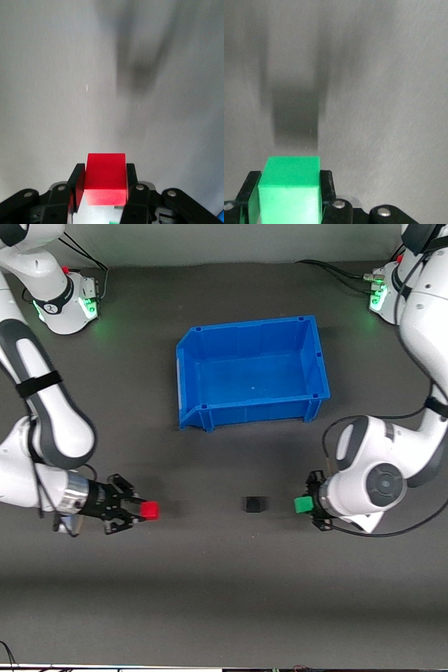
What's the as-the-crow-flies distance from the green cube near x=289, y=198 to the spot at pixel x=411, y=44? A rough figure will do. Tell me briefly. Roughly 0.13 metres in a straight line.
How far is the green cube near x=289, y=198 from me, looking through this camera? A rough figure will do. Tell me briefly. 0.14 metres or so.
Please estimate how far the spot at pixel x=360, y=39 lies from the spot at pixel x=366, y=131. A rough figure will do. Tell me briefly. 0.07 metres
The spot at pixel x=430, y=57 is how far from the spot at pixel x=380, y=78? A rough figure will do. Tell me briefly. roughly 0.04 metres
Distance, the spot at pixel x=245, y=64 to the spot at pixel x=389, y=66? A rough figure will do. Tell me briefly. Roughly 0.10 metres in a straight line.
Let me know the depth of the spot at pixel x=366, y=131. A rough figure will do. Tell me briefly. 0.20 metres.
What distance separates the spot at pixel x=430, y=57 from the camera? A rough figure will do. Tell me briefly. Estimated at 0.18 metres.
